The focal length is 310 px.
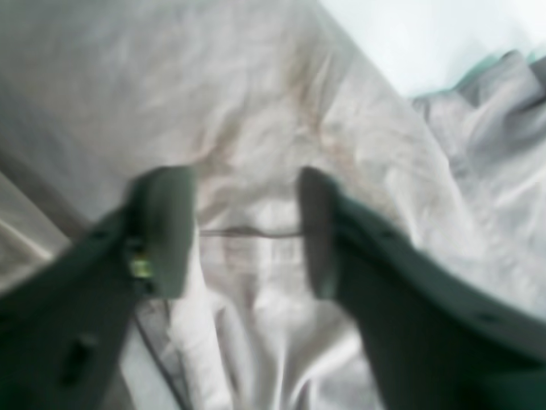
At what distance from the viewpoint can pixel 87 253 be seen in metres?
0.071

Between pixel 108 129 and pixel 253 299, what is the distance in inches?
5.44

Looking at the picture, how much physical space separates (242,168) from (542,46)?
0.682ft

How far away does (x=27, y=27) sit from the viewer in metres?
0.175

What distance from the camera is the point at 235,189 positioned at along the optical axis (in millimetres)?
192

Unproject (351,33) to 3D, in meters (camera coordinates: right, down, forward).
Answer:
(0.048, -0.108, 0.200)

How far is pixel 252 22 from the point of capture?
0.631ft

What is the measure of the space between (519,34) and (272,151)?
17.4 centimetres

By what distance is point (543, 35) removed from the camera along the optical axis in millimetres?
212

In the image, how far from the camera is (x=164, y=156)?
190mm

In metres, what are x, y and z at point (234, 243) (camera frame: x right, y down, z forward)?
(-0.024, 0.024, 0.191)

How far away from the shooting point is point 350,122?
198 mm

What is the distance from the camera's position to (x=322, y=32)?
0.636ft

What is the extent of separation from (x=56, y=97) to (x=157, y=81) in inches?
2.47

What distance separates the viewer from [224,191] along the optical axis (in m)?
0.192

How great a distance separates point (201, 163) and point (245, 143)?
30mm

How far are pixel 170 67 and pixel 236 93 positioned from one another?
1.72 inches

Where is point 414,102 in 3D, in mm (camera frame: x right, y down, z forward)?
(90, -66, 208)
